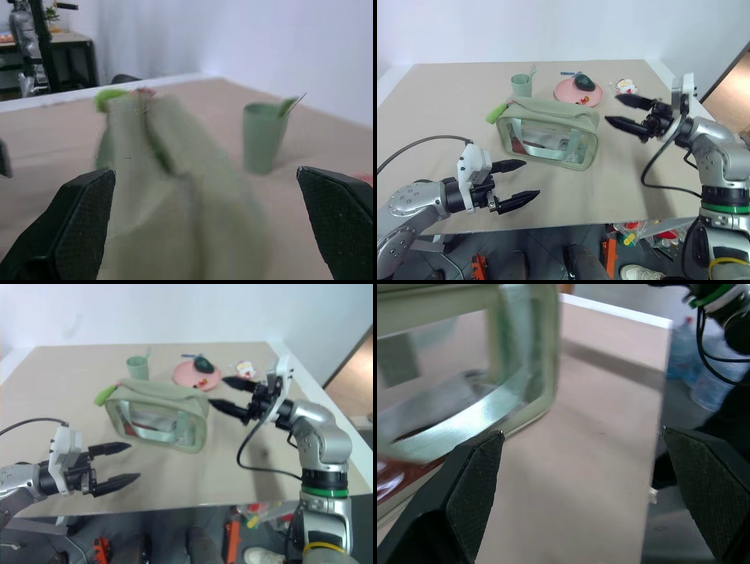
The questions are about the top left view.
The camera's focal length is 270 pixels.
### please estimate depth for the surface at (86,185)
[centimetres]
approximately 7.6 centimetres

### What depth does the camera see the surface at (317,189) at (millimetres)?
approximately 91 millimetres

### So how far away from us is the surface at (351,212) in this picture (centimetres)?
approximately 7.2 centimetres

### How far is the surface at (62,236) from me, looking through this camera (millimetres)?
approximately 61 millimetres

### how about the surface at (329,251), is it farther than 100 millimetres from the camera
no

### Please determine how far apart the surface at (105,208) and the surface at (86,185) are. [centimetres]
approximately 1.8 centimetres

